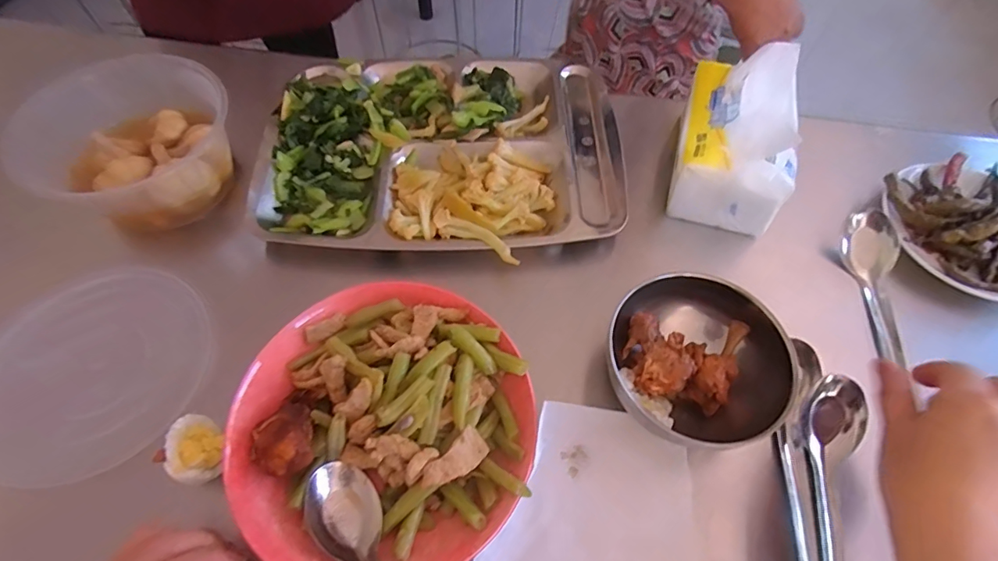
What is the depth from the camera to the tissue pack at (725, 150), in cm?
44.0
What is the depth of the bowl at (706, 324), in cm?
35.9
